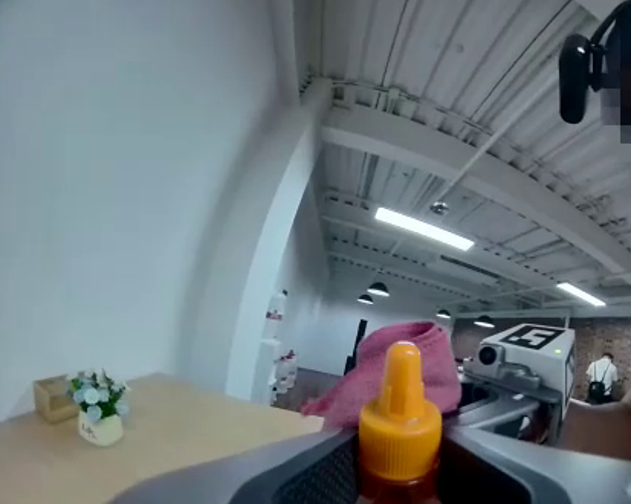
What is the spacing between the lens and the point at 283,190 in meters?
1.551

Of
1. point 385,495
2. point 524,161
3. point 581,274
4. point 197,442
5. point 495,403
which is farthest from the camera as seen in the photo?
point 581,274

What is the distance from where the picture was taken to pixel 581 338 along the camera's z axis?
211.1cm

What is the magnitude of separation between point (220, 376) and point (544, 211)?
2.794 meters

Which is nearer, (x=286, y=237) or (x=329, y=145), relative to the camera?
(x=286, y=237)

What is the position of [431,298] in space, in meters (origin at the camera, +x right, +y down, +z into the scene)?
(2.211, 0.847, 4.001)

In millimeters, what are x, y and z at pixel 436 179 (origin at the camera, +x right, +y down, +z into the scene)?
(1215, -829, 2253)

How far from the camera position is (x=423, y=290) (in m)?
4.056

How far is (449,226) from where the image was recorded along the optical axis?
2.952m

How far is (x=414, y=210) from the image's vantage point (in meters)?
2.956

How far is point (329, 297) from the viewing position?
14.091 ft

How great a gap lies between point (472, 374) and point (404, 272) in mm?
4291

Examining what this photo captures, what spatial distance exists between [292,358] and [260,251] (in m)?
2.145

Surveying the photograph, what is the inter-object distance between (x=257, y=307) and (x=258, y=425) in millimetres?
887

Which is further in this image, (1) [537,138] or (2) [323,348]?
(2) [323,348]

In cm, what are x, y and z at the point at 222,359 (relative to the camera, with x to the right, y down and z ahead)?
(-54.6, 56.3, 122.0)

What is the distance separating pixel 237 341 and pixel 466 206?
2.708 meters

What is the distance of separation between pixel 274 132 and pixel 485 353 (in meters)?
1.736

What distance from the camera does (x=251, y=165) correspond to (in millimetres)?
1516

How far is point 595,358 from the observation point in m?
1.691

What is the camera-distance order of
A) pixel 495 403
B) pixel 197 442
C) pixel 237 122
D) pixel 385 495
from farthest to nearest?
pixel 237 122 → pixel 197 442 → pixel 495 403 → pixel 385 495

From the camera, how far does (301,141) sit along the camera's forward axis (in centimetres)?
158.8

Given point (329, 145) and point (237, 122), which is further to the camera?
point (329, 145)
